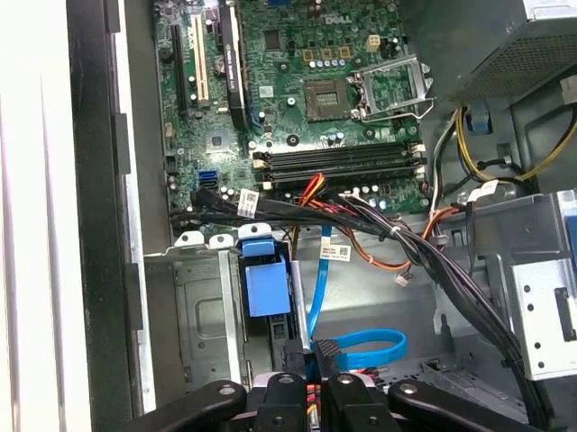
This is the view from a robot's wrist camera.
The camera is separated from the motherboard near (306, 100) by 13.5 in.
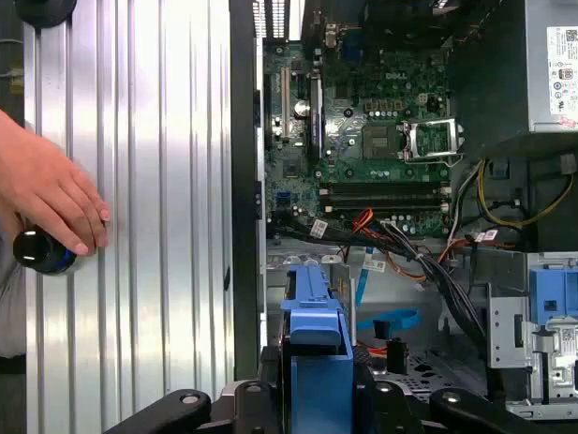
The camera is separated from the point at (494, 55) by 14.7 in.
